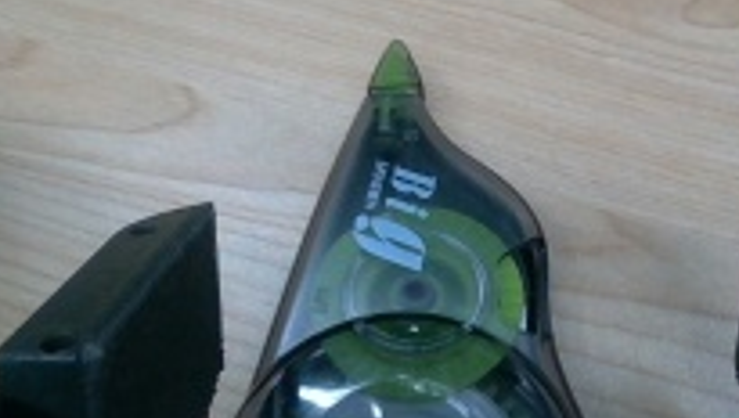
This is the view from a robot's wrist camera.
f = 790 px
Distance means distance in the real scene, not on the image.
straight-line distance point column 639, row 279 to point column 524, row 153 - 0.031 metres.
measured depth of the correction tape dispenser located at column 405, row 401 - 0.104 metres.
point column 156, row 181 distance from viewpoint - 0.147 metres.
